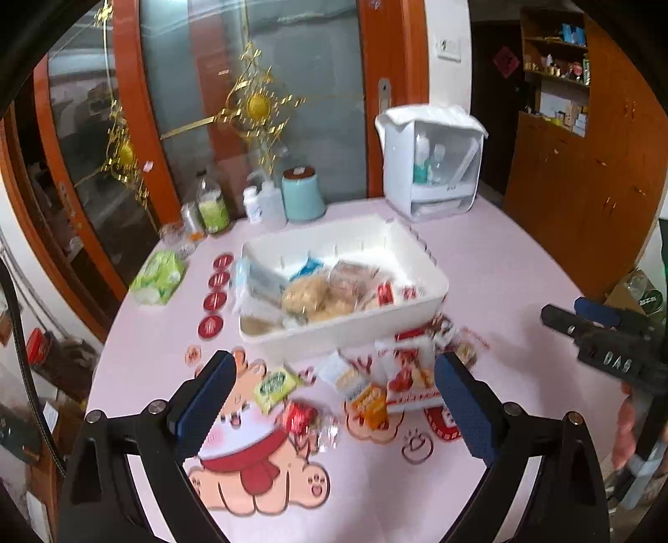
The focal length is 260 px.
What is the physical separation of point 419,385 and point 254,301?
0.814ft

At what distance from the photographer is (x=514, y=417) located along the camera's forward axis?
6.0 cm

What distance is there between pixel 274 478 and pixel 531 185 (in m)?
2.40

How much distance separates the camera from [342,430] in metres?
0.30

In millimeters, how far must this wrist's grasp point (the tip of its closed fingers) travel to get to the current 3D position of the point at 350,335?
243

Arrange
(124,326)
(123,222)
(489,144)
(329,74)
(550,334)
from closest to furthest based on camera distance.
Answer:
(550,334), (124,326), (329,74), (123,222), (489,144)

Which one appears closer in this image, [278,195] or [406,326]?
[406,326]

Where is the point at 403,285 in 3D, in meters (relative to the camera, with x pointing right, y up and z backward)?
(0.137, -0.004, -0.484)

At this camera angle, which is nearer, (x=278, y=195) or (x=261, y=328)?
(x=261, y=328)

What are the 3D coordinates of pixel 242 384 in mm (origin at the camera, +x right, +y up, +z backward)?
(-138, -157, -359)

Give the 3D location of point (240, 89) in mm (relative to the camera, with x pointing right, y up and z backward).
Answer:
(-241, 510, -502)

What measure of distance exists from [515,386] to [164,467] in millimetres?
441

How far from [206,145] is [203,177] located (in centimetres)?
11.5

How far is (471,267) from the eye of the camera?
1.678 feet

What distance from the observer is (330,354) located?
39.0 centimetres

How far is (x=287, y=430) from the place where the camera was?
28.6cm

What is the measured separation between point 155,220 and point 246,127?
1.478ft

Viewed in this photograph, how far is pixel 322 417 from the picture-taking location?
0.32 m

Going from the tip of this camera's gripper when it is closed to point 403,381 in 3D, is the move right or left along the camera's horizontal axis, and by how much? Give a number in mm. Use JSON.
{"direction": "right", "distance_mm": 91}

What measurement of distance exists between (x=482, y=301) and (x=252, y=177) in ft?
2.23

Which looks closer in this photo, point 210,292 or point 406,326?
point 406,326

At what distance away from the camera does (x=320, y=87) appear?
54.4cm

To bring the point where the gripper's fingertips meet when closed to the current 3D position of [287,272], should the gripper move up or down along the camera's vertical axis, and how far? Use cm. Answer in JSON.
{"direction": "up", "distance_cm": 5.6}

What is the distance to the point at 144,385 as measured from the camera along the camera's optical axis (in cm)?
35.1

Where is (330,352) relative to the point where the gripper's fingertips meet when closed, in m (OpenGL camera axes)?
(-0.002, -0.074, -0.262)

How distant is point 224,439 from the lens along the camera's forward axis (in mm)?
293

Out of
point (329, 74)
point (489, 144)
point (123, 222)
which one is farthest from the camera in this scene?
point (489, 144)
